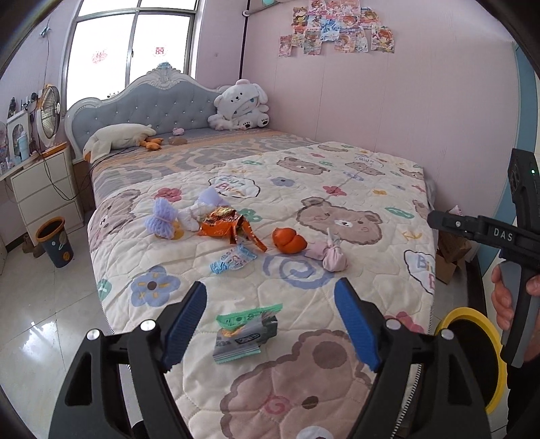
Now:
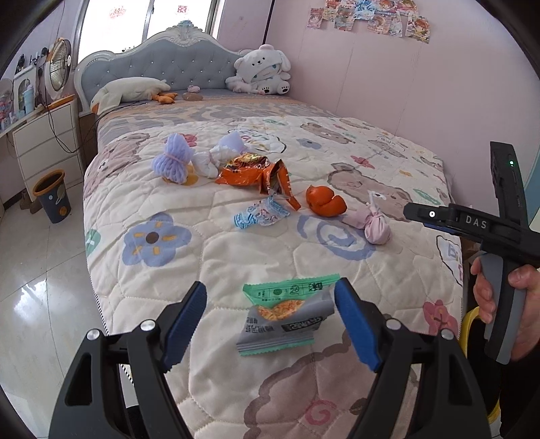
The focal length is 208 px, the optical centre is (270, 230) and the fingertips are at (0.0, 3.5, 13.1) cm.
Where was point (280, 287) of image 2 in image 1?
[240, 315]
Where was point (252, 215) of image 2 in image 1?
[224, 263]
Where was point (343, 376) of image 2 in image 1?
[293, 378]
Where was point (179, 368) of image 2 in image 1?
[176, 373]
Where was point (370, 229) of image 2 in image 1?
[326, 260]
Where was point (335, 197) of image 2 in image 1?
[296, 236]
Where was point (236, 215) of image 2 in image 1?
[211, 264]
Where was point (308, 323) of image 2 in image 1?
[251, 338]
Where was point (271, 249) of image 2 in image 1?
[239, 288]
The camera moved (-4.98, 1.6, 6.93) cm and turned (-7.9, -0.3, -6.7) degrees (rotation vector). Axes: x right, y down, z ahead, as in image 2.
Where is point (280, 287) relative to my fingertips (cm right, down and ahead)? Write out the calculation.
Same point in image 1: (240, 315)
Lens distortion: too large to triangulate
Depth ≈ 13.5 cm
Right of the camera = (x − centre x) × depth ÷ focal length = (280 − 270) × 13.5 ÷ 208 = 0.6 cm
Down from the camera = (y − centre y) × depth ÷ focal length = (287 − 230) × 13.5 ÷ 208 = 3.7 cm
From the fingertips = (right, down, depth) − fingertips = (0.6, 3.7, 13.5) − (0.0, 3.5, 13.1) = (0.6, 0.2, 0.4) cm
Between the fingers? yes
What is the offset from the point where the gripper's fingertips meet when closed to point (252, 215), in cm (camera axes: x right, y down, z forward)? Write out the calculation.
Same point in image 1: (224, 263)
Lens distortion: too large to triangulate
Depth ≈ 23.6 cm
Right of the camera = (x − centre x) × depth ÷ focal length = (252 − 270) × 23.6 ÷ 208 = -2.0 cm
Down from the camera = (y − centre y) × depth ÷ focal length = (215 − 230) × 23.6 ÷ 208 = -1.7 cm
From the fingertips = (right, down, depth) − fingertips = (-2.0, -1.7, 23.6) − (0.0, 3.5, 13.1) = (-2.0, -5.2, 10.5) cm
Between the fingers? no
